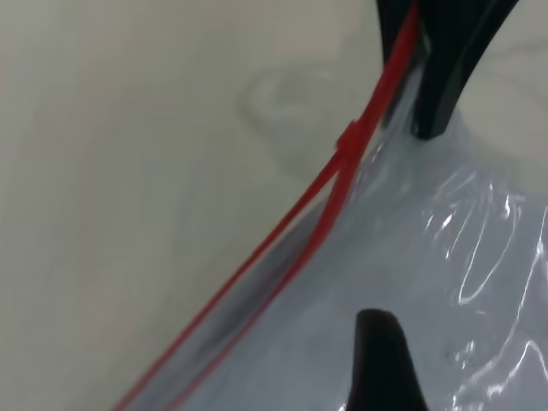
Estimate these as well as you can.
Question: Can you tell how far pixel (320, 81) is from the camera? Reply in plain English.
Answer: The depth at pixel (320, 81) is 378 mm.

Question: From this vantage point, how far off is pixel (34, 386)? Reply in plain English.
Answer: The z-distance from the camera to pixel (34, 386) is 318 mm.

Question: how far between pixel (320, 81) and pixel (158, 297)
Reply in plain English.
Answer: The real-world distance between pixel (320, 81) and pixel (158, 297) is approximately 162 mm.

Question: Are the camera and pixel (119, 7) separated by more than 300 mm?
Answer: Yes

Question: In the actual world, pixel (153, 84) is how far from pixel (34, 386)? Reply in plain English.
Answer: Measured in 3D, the distance from pixel (153, 84) to pixel (34, 386) is 190 mm.

